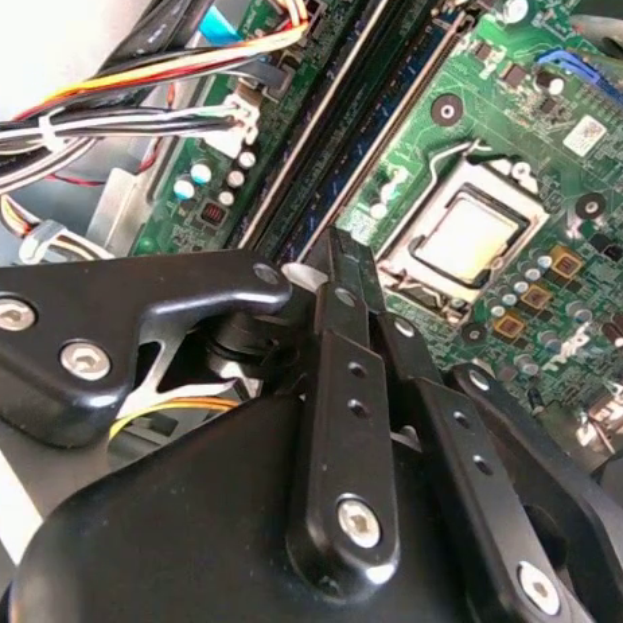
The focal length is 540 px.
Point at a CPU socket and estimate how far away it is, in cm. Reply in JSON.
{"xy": [466, 229], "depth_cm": 21.8}
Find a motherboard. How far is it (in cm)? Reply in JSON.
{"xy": [528, 162], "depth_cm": 20.9}
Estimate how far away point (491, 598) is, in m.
0.064
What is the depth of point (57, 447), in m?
0.072
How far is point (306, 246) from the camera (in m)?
0.193
